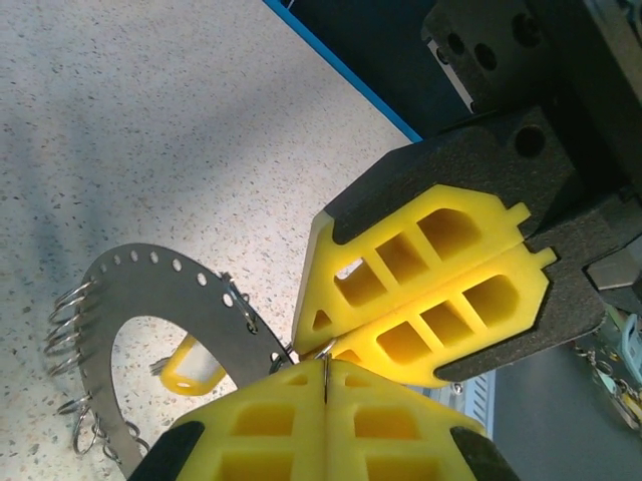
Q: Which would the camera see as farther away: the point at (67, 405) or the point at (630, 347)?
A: the point at (630, 347)
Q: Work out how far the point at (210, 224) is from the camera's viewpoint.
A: about 310 mm
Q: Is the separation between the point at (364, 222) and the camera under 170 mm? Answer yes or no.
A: yes
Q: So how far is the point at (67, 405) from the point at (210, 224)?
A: about 154 mm
